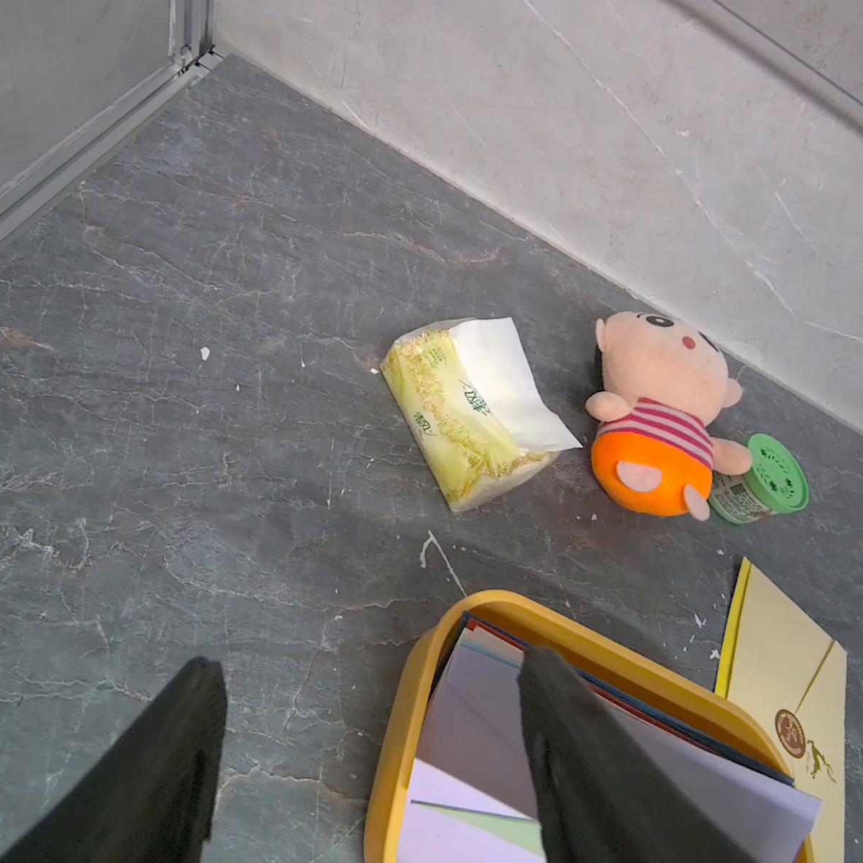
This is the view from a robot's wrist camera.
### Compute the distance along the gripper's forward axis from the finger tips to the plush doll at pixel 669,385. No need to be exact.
30 centimeters

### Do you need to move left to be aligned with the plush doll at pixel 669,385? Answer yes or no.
No

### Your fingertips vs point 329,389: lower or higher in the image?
Lower

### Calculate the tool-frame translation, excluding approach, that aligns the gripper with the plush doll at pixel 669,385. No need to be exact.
Right: 24 centimeters; down: 7 centimeters

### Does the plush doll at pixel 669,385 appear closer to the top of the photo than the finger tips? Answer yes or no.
Yes

